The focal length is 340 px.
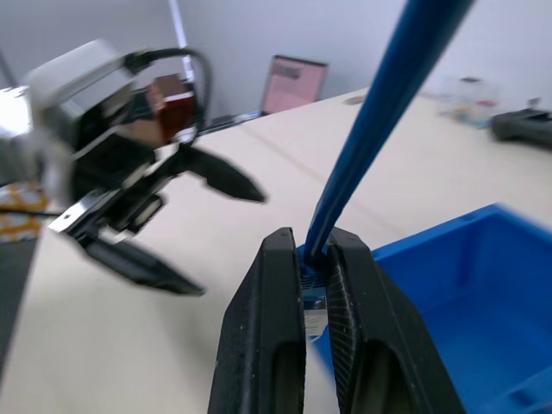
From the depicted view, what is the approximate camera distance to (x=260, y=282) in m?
0.069

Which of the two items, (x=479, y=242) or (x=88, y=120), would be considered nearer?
(x=88, y=120)

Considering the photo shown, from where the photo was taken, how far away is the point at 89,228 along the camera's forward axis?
7.31 inches

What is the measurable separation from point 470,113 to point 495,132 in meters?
0.091

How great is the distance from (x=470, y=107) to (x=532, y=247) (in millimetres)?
479

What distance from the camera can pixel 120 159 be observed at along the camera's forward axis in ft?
0.661

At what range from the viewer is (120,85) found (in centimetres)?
17.1

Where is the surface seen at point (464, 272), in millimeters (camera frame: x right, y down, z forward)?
(155, 53, 270)

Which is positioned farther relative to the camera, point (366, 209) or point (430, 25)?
point (366, 209)

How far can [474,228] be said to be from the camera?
0.252 meters

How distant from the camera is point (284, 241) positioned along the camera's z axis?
0.266 ft

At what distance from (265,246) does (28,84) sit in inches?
5.88

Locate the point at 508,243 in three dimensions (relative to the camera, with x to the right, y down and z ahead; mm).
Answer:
(176, 27, 249)

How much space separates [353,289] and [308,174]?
0.450m

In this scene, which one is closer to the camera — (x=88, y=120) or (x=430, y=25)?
(x=430, y=25)

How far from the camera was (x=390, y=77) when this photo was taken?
4.9 centimetres

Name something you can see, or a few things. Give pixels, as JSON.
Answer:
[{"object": "cable", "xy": [388, 112]}, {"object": "bin", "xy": [448, 301]}]

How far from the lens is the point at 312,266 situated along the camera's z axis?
86mm
